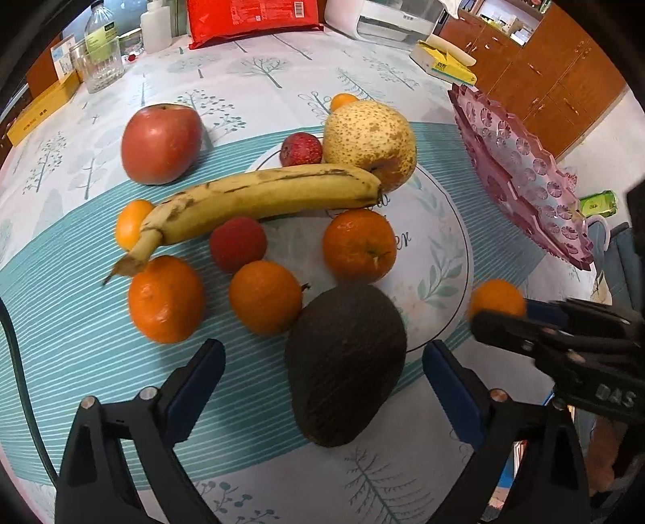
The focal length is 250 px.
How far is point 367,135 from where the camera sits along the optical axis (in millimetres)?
127

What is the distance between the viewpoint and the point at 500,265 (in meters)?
0.199

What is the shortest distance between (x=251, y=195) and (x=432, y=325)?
14.7cm

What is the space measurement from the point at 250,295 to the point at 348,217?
0.220 feet

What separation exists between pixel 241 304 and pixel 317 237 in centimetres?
7.7

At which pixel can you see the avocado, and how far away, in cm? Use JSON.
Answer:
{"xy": [345, 363], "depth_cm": 9.1}

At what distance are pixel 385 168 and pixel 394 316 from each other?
0.311 feet

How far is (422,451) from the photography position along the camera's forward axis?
0.127 metres

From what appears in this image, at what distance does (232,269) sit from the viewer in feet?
0.409

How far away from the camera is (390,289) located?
0.537 feet

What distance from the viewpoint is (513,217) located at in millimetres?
175

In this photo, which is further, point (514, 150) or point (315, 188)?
point (514, 150)

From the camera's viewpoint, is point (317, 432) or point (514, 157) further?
point (514, 157)

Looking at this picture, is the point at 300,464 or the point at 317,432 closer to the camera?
the point at 317,432

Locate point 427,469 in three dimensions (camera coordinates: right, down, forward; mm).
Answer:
(75, 140, 122)

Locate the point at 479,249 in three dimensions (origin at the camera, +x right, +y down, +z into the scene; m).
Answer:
(0.150, -0.022, 0.199)

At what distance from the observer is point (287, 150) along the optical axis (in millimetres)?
158

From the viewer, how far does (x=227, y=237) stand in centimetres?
12.1
